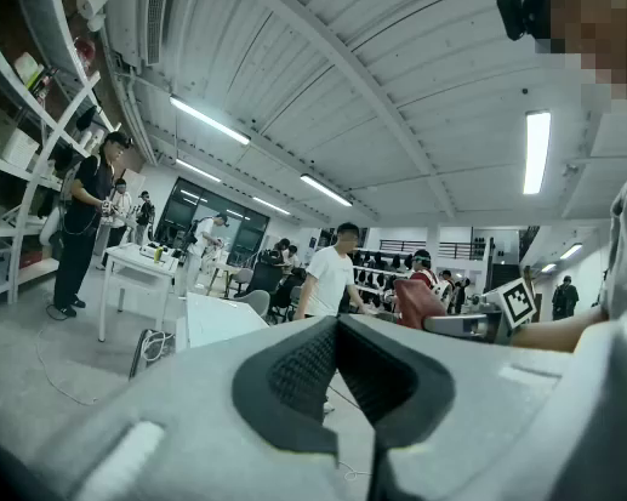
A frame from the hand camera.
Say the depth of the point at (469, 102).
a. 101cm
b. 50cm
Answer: a.
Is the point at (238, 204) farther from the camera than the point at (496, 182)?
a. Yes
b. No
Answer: a.
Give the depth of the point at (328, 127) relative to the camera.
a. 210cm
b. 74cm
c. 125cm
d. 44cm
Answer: a.
